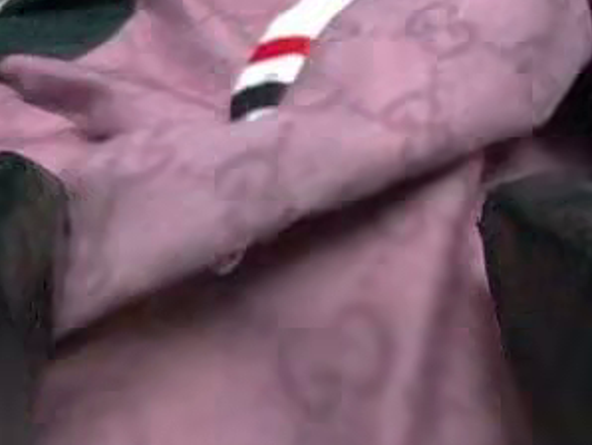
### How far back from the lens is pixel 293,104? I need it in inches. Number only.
4.3

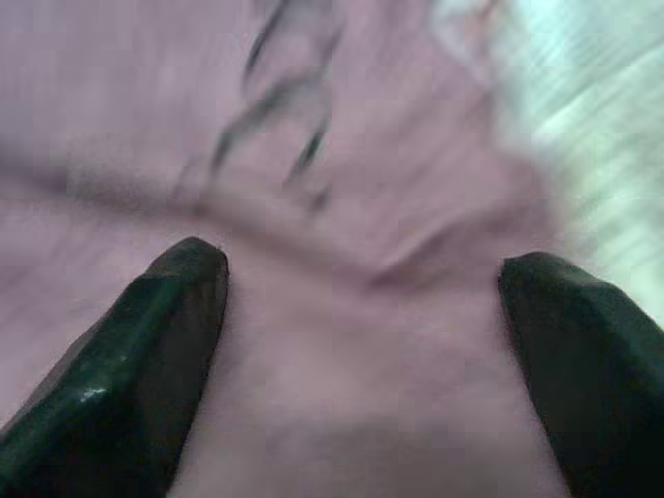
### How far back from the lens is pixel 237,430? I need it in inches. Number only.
3.3

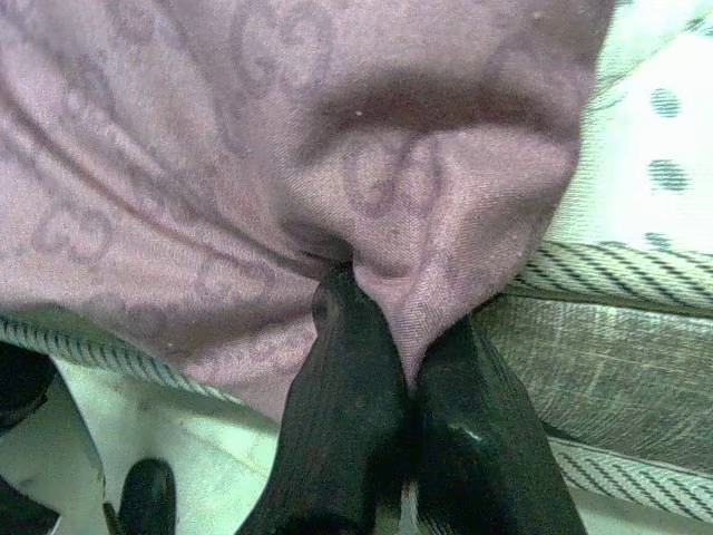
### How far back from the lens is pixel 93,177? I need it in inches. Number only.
4.3

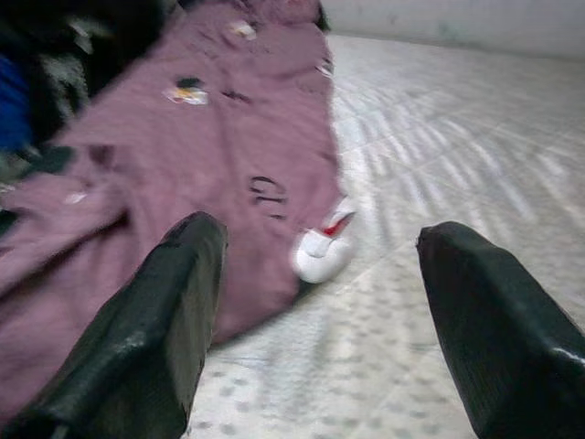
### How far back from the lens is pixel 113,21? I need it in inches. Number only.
40.3

